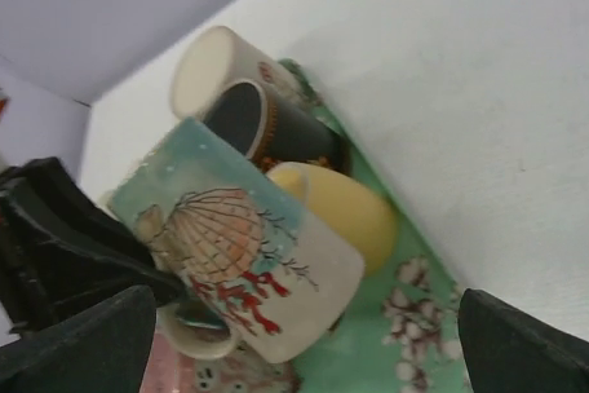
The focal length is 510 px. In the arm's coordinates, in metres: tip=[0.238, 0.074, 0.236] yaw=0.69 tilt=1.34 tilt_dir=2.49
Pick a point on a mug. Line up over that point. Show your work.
Mug: at (251, 254)
Spot straight below the gripper: (568, 370)
Error right in the picture ≈ -0.105 m
Error up in the picture ≈ 0.055 m
Picture right, in the arm's axes = (cos(yaw), sin(yaw)) = (cos(0.69), sin(0.69)) = (0.771, 0.637)
Picture up, in the arm's axes = (-sin(yaw), cos(yaw)) = (-0.637, 0.771)
Move = error right * picture right + error up * picture up = -0.105 * (0.771, 0.637) + 0.055 * (-0.637, 0.771) = (-0.116, -0.024) m
Goal = tip + move = (0.238, 0.074) + (-0.116, -0.024) = (0.122, 0.050) m
Distance to move = sqrt((-0.116)^2 + (-0.024)^2) = 0.118 m
Lined up to begin with (within 0.02 m)? 0.118 >= 0.02, so no
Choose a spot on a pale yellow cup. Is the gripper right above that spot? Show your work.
Pale yellow cup: at (361, 216)
Spot straight below the gripper: (568, 370)
Error right in the picture ≈ -0.116 m
Error up in the picture ≈ 0.120 m
Picture right, in the arm's axes = (cos(yaw), sin(yaw)) = (cos(0.69), sin(0.69)) = (0.771, 0.637)
Picture up, in the arm's axes = (-sin(yaw), cos(yaw)) = (-0.637, 0.771)
Move = error right * picture right + error up * picture up = -0.116 * (0.771, 0.637) + 0.120 * (-0.637, 0.771) = (-0.166, 0.019) m
Goal = tip + move = (0.238, 0.074) + (-0.166, 0.019) = (0.072, 0.093) m
Distance to move = sqrt((-0.166)^2 + 0.019^2) = 0.167 m
Lined up (within 0.02 m)? 0.167 >= 0.02, so no
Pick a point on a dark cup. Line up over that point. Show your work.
Dark cup: at (262, 126)
Spot straight below the gripper: (568, 370)
Error right in the picture ≈ -0.161 m
Error up in the picture ≈ 0.188 m
Picture right, in the arm's axes = (cos(yaw), sin(yaw)) = (cos(0.69), sin(0.69)) = (0.771, 0.637)
Picture up, in the arm's axes = (-sin(yaw), cos(yaw)) = (-0.637, 0.771)
Move = error right * picture right + error up * picture up = -0.161 * (0.771, 0.637) + 0.188 * (-0.637, 0.771) = (-0.244, 0.042) m
Goal = tip + move = (0.238, 0.074) + (-0.244, 0.042) = (-0.006, 0.116) m
Distance to move = sqrt((-0.244)^2 + 0.042^2) = 0.248 m
Lined up to begin with (within 0.02 m)? 0.248 >= 0.02, so no
